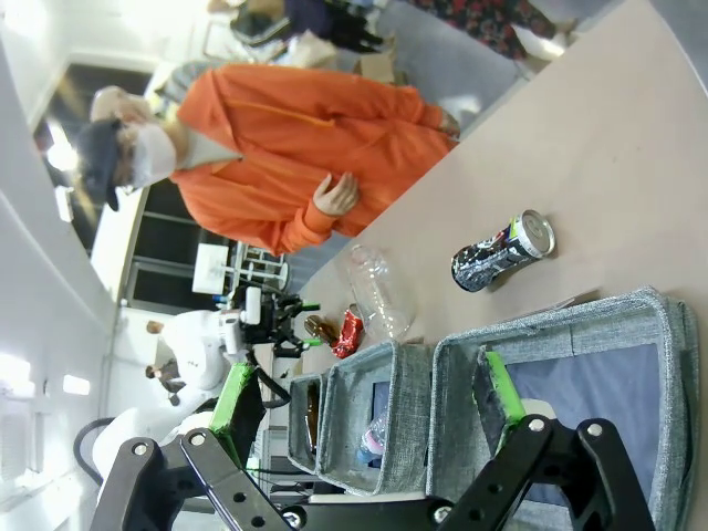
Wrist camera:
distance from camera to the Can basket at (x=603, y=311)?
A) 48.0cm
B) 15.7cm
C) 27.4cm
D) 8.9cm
C
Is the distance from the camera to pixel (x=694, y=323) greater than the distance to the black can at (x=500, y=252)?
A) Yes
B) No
B
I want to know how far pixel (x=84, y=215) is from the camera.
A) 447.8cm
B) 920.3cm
A
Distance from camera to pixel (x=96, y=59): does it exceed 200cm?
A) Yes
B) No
A
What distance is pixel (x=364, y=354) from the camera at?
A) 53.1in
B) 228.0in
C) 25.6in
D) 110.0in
C
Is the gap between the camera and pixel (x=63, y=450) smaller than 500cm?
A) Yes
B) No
A
